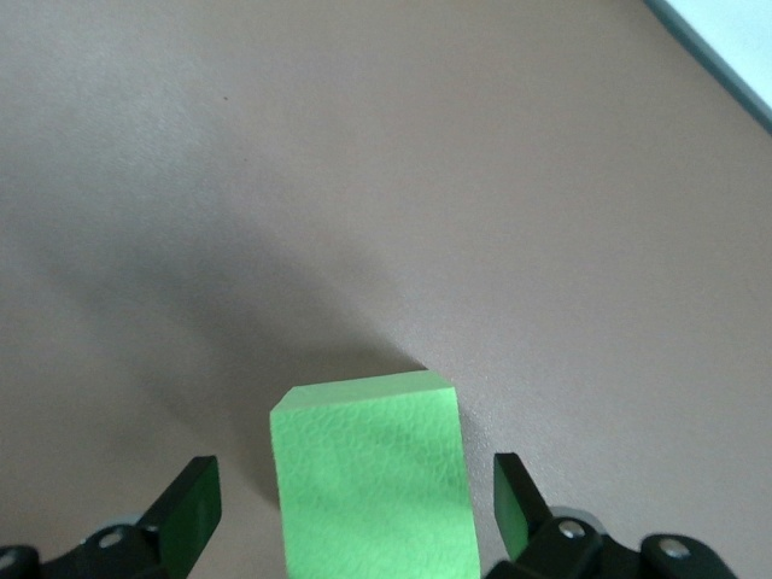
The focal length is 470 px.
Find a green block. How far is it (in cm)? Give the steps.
Pixel: (368, 451)
Endpoints: (281, 495), (466, 472)
Span in pixels = √((466 - 281)² + (495 - 472)²) = 186 px
True span ≈ 5.7 cm
Distance from the camera = focal length · true span / span in pixels = 470 · 5.7 / 186 = 14.4 cm
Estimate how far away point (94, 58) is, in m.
0.20
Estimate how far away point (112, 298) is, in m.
0.20
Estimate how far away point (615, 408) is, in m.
0.21
